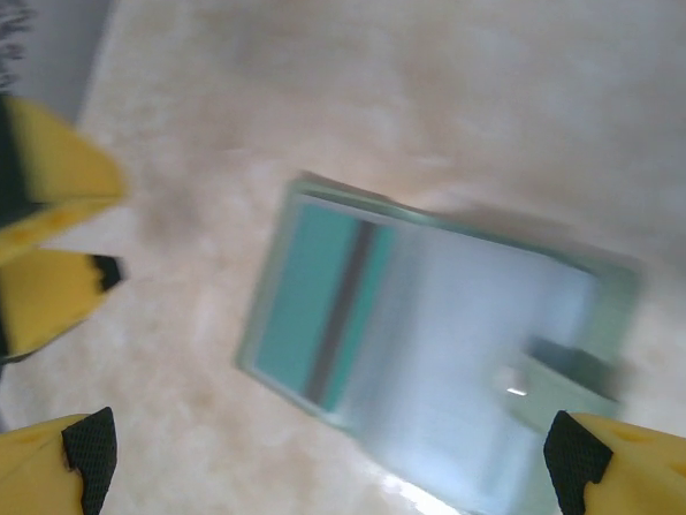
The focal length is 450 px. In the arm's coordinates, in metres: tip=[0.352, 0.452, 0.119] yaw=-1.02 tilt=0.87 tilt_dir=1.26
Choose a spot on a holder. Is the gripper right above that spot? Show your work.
Holder: pixel (556, 331)
Where the gripper would land: (480, 396)
Offset right in the picture ≈ 0.026 m
Offset up in the picture ≈ 0.024 m
Picture right, in the arm's axes = (cos(yaw), sin(yaw)) = (cos(-1.02), sin(-1.02)) = (0.523, -0.852)
Picture up, in the arm's axes = (-sin(yaw), cos(yaw)) = (0.852, 0.523)
Move = offset right × picture right + offset up × picture up = 0.026 × (0.523, -0.852) + 0.024 × (0.852, 0.523) = (0.034, -0.010) m
New position = tip + move = (0.352, 0.452) + (0.034, -0.010) = (0.386, 0.442) m
Length of the move = √(0.034² + (-0.010)²) = 0.035 m
Lined up (within 0.02 m)? 0.035 ≥ 0.02, so no
